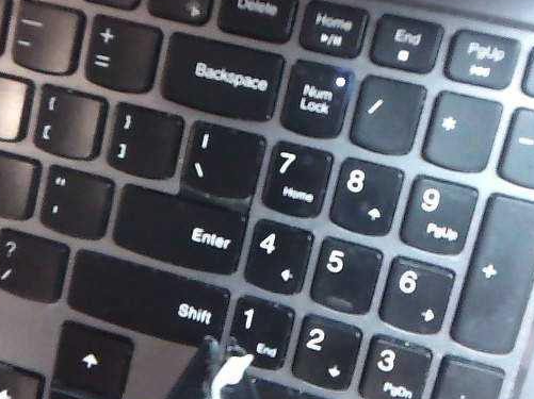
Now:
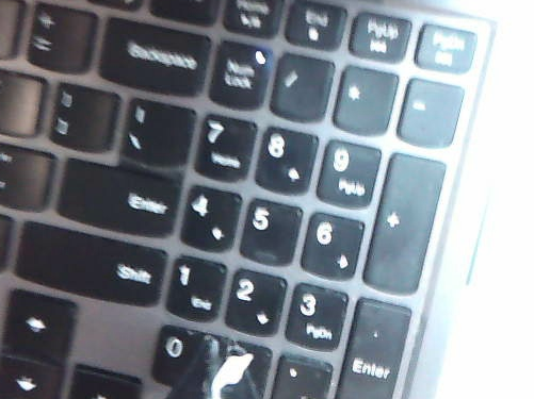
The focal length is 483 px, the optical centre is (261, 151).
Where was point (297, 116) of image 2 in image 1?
[381, 147]
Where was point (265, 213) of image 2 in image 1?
[341, 254]
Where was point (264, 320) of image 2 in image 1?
[336, 373]
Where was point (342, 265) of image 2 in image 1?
[427, 318]
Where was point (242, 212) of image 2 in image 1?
[314, 251]
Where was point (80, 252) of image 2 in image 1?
[136, 285]
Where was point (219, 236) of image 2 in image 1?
[287, 277]
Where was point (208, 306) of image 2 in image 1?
[272, 353]
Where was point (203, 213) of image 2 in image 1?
[270, 250]
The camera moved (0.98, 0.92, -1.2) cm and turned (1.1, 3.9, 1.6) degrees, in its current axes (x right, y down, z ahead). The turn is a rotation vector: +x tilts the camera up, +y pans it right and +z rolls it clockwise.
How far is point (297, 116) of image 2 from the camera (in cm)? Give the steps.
Same point in image 1: (381, 147)
Lens distortion: small
Corrected for the turn = (381, 147) rotated by (-1.1, -3.9, -1.6) degrees = (347, 153)
Shift in x = 347 - 297 = 50 px
Pixels from centre = 347 - 261 = 86 px
Depth = (focal length * move right - pixels from centre * move ahead) / shift = (483 * 0.98 - 86 * (-1.2)) / 50 = (473.34 - (-103.2)) / 50 = 576.54 / 50 = 11.5 cm
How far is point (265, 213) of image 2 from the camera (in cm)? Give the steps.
Same point in image 1: (341, 254)
Lens distortion: small
Corrected for the turn = (341, 254) rotated by (-1.1, -3.9, -1.6) degrees = (311, 261)
Shift in y = 261 - 213 = 48 px
Pixels from centre = 261 - 151 = 110 px
Depth = (focal length * move down - pixels from centre * move ahead) / shift = (483 * 0.92 - 110 * (-1.2)) / 48 = (444.36 - (-132)) / 48 = 576.36 / 48 = 12.0 cm
